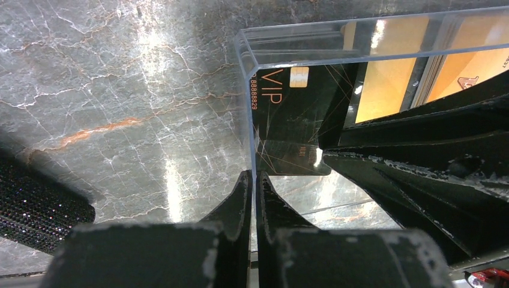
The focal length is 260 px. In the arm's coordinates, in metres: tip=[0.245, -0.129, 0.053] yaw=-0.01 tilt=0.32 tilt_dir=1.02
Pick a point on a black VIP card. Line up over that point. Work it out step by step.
Black VIP card: pixel (301, 95)
Where the gripper would land: (244, 132)
Error right in the image: about 0.029 m
Error up in the image: about 0.041 m
Image right, in the arm's axes = (cos(yaw), sin(yaw)) = (cos(-0.01), sin(-0.01)) = (1.000, -0.010)
Image up, in the arm's axes = (-sin(yaw), cos(yaw)) = (0.010, 1.000)
Move = error right * image right + error up * image up = 0.029 * (1.000, -0.010) + 0.041 * (0.010, 1.000) = (0.029, 0.041) m
New position = tip + move = (0.245, -0.129) + (0.029, 0.041) = (0.274, -0.088) m
Distance to move = sqrt(0.029^2 + 0.041^2) = 0.050 m
Lined up before moving (within 0.02 m)? 0.050 >= 0.02, so no
